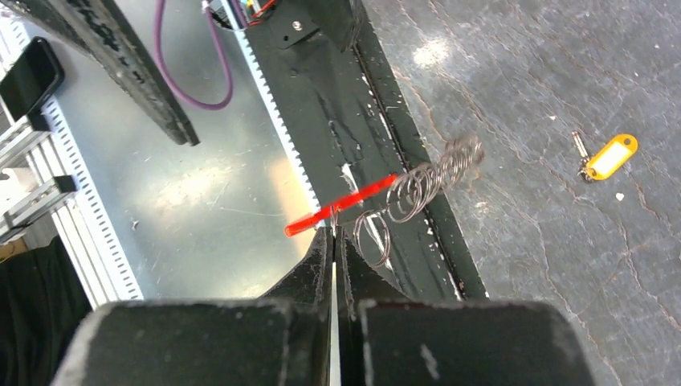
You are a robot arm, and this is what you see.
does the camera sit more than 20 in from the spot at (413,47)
no
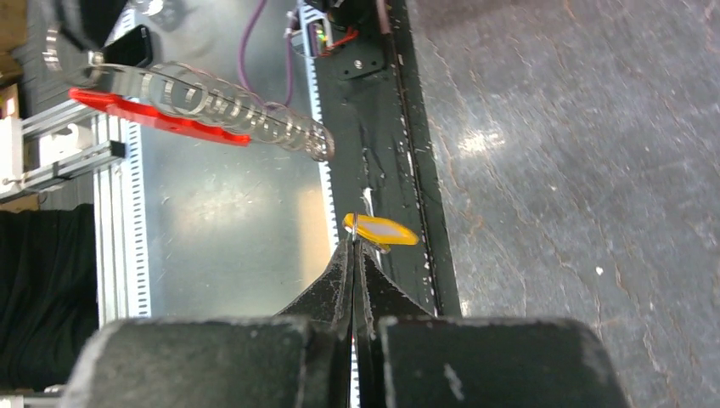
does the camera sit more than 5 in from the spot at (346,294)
no
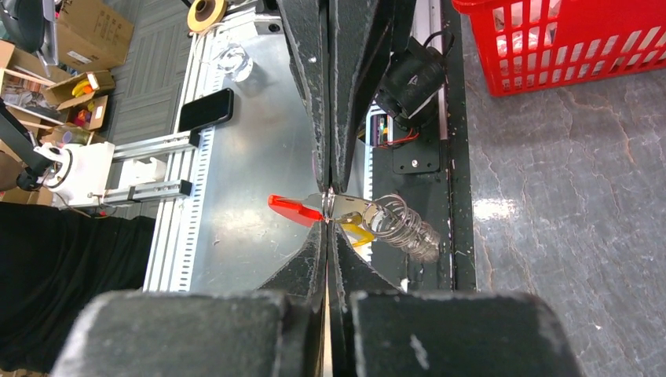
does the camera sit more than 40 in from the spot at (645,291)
no
